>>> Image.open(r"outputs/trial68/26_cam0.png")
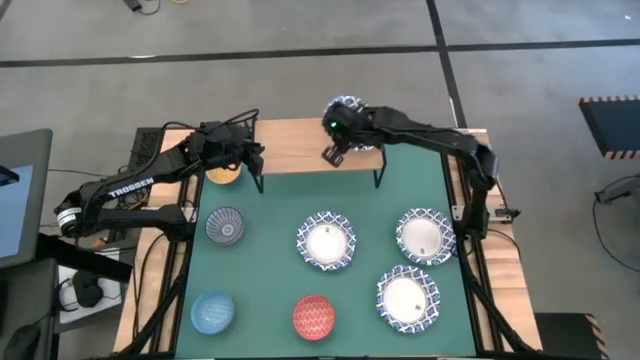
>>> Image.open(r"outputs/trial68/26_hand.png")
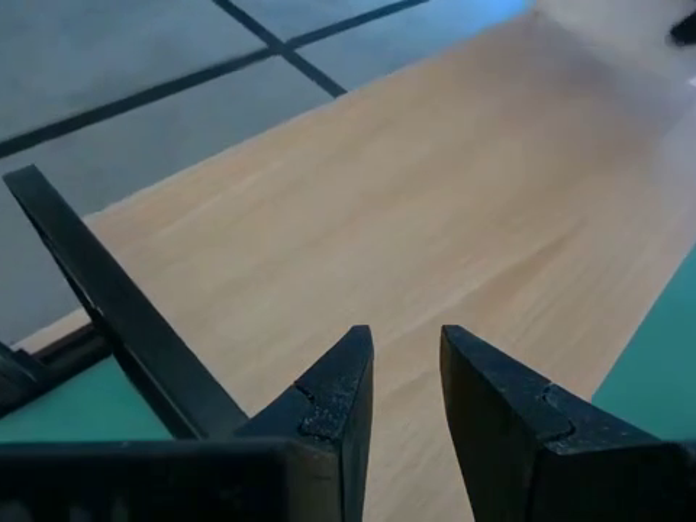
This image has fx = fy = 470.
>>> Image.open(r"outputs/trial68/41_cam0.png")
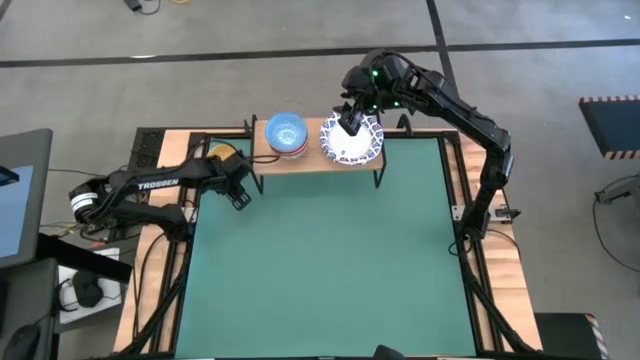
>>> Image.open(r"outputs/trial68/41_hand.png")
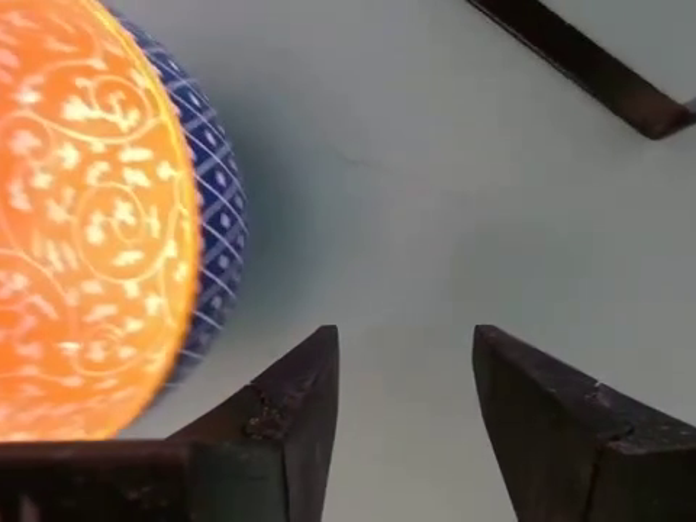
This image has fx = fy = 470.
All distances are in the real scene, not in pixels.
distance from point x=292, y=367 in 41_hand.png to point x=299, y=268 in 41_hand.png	7.4 cm.
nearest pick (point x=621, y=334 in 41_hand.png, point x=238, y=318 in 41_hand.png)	Point x=621, y=334 in 41_hand.png.
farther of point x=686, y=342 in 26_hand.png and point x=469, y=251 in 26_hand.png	Point x=686, y=342 in 26_hand.png.
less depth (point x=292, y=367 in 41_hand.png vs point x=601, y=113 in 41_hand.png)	Point x=292, y=367 in 41_hand.png.
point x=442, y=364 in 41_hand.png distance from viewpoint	14.6 cm.
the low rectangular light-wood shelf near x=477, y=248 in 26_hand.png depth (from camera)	23.2 cm.
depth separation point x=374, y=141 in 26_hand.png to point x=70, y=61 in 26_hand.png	161.2 cm.
